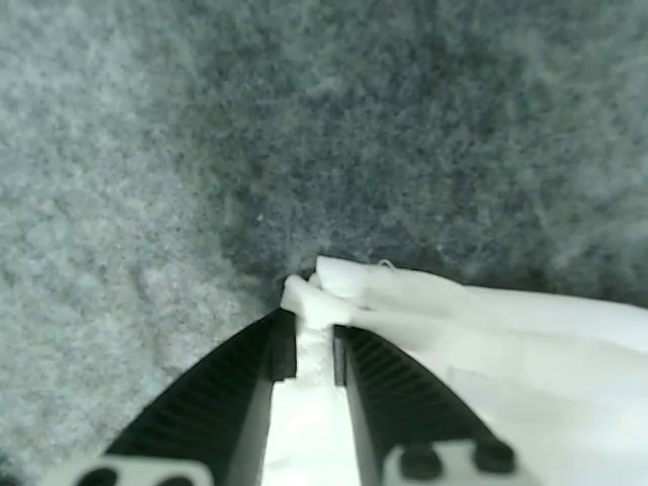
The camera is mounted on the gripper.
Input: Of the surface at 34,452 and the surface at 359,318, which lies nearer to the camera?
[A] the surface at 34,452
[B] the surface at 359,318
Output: B
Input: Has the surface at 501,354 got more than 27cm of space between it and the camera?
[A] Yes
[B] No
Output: B
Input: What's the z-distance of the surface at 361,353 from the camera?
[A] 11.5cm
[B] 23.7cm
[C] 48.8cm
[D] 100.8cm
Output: A
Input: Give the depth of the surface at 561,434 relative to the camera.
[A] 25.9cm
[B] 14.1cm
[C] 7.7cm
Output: B
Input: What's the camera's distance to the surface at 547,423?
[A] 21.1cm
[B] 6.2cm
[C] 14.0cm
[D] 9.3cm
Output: C
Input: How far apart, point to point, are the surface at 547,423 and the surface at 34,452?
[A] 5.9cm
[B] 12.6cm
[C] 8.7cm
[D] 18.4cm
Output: D
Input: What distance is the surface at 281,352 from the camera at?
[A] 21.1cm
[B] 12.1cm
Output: B
